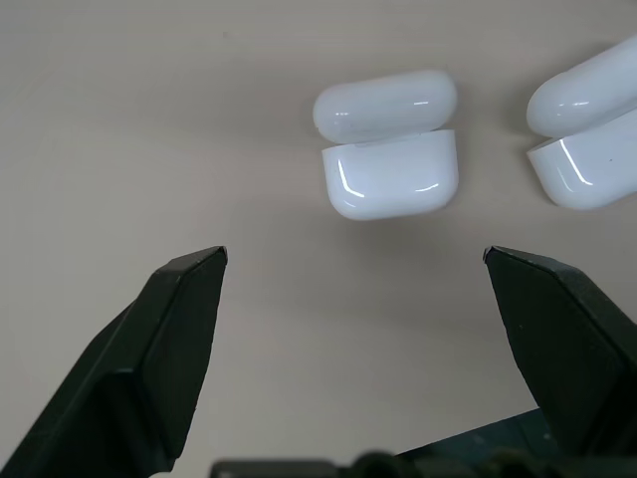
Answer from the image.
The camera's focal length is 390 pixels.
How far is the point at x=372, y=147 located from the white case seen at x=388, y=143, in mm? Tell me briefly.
approx 6mm
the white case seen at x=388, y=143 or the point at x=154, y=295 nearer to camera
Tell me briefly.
Going with the point at x=154, y=295.
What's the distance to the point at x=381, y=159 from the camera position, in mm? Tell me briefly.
Looks like 141mm.
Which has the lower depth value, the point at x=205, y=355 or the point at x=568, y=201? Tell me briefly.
The point at x=205, y=355.
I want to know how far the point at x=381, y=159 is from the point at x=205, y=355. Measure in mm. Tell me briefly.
~92mm
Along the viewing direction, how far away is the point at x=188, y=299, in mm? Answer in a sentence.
I'd say 74mm.
